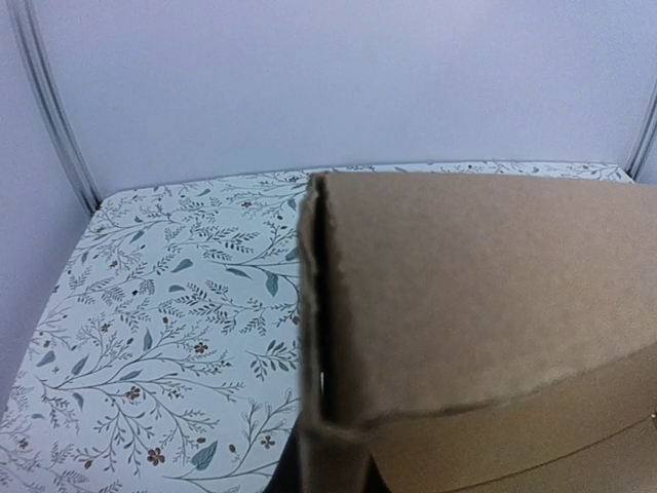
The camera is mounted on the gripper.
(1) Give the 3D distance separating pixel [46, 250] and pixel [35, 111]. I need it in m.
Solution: 0.235 m
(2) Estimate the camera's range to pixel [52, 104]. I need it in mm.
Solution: 440 mm
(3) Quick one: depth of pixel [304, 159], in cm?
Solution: 58.8 cm
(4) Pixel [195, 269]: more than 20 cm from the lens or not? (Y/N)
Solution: Y
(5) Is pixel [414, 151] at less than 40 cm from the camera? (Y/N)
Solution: N
